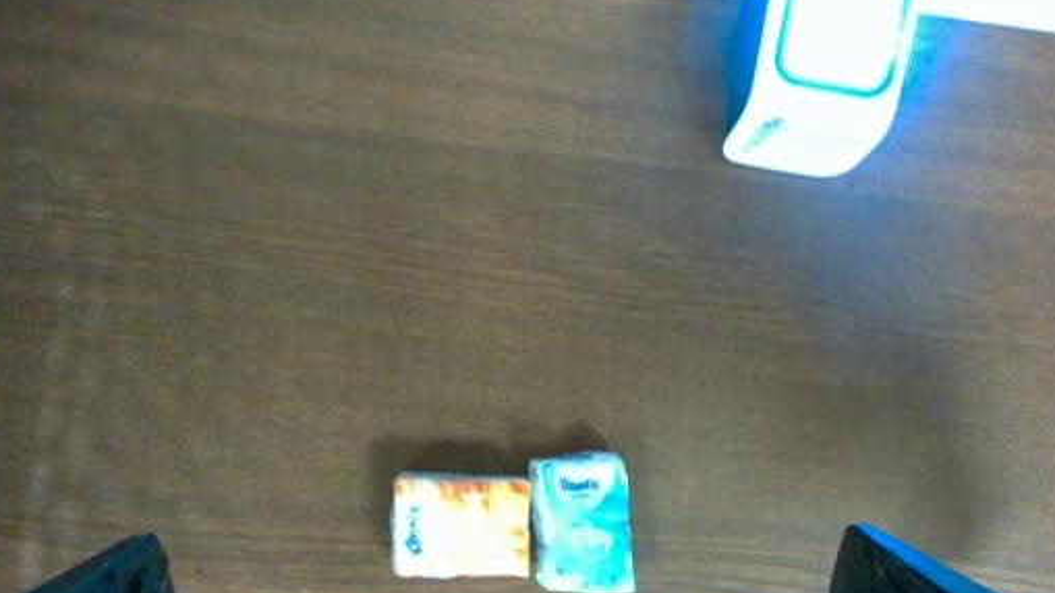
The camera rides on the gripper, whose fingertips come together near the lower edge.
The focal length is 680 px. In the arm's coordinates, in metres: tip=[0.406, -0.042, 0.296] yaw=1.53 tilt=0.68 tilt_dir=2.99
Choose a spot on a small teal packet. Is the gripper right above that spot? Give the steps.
Small teal packet: pixel (581, 484)
Where the gripper would land: (459, 504)
Gap right in the image ≈ 0.067 m
Gap up in the image ≈ 0.011 m
Image right, in the arm's axes = (cos(yaw), sin(yaw)) = (cos(1.53), sin(1.53)) = (0.041, 0.999)
Image up, in the arm's axes = (-sin(yaw), cos(yaw)) = (-0.999, 0.041)
Move = gap right · image right + gap up · image up = 0.067 · (0.041, 0.999) + 0.011 · (-0.999, 0.041) = (-0.008, 0.067) m
New position = tip + move = (0.406, -0.042) + (-0.008, 0.067) = (0.398, 0.025) m
Distance to move = √((-0.008)² + 0.067²) = 0.067 m
Lined up (within 0.02 m)? 0.067 ≥ 0.02, so no
